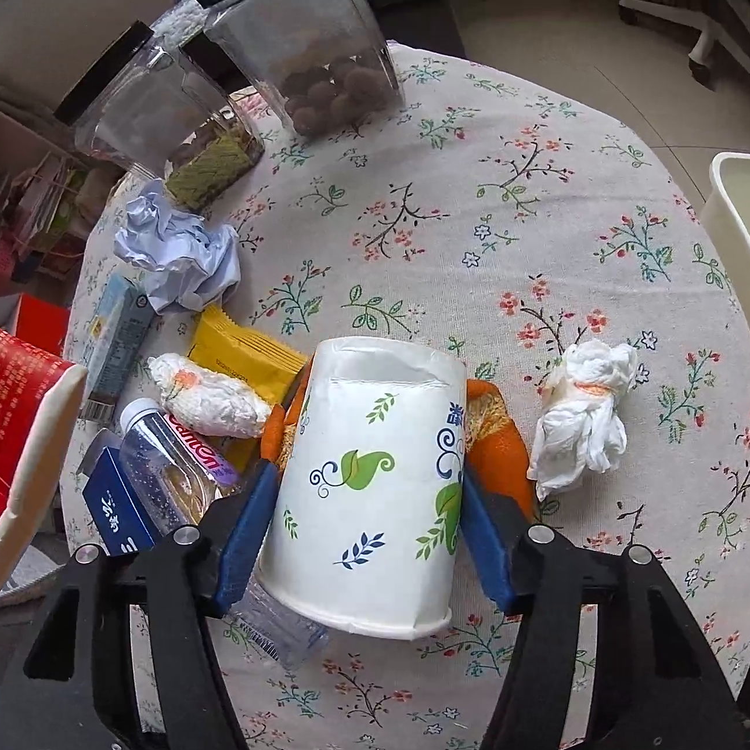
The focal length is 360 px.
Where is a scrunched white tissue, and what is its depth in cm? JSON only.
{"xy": [580, 429], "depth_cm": 10.7}
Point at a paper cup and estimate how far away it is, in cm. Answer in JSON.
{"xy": [360, 541], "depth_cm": 8.9}
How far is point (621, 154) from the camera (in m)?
0.145
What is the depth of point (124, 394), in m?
0.249
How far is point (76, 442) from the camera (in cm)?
27.8
